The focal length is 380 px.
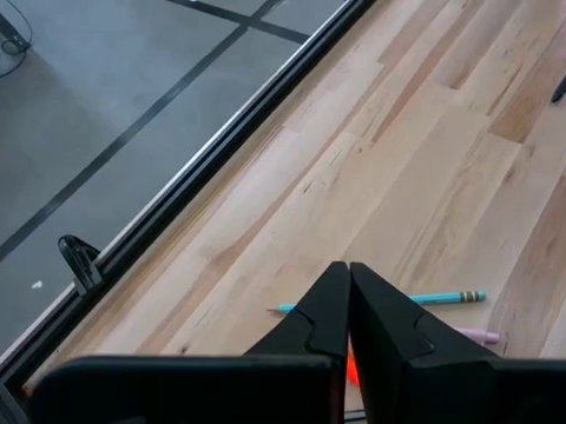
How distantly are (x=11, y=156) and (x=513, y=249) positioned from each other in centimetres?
247.5

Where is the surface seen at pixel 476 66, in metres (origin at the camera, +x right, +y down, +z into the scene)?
(0.235, -0.177, 0.442)

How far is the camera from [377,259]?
13.83 inches

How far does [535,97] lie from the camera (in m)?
0.40

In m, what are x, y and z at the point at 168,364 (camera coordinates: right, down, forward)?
(-0.010, 0.014, 0.036)

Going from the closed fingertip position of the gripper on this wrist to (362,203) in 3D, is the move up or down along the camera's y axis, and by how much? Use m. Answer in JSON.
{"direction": "up", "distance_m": 0.029}

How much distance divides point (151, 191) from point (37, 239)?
549mm

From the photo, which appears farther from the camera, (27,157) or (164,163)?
(27,157)

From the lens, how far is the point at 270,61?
2011mm

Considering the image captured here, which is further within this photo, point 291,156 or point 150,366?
point 291,156

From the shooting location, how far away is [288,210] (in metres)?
0.41

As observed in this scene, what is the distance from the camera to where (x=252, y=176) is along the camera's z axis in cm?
44.2

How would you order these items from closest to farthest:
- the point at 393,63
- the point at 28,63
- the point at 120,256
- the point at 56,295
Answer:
the point at 120,256 < the point at 393,63 < the point at 56,295 < the point at 28,63

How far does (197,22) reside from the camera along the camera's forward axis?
7.822 feet

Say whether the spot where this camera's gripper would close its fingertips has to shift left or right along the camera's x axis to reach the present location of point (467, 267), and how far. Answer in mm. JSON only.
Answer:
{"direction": "right", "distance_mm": 144}

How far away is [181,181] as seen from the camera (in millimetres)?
447

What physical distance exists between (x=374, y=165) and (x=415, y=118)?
79 millimetres

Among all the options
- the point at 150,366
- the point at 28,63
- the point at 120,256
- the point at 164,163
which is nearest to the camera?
the point at 150,366

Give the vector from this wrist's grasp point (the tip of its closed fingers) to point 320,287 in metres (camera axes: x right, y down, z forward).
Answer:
(-0.012, -0.003, -0.021)

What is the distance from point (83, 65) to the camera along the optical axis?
8.025 feet

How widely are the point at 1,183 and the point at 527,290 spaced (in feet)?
7.84

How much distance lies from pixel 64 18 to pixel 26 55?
0.39m

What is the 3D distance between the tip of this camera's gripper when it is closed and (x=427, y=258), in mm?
258

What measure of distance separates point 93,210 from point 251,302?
1.64m

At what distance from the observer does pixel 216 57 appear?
2.16 m

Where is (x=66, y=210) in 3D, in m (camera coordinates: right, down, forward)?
(-0.982, -0.007, 1.832)

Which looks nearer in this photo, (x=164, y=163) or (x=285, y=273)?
(x=285, y=273)
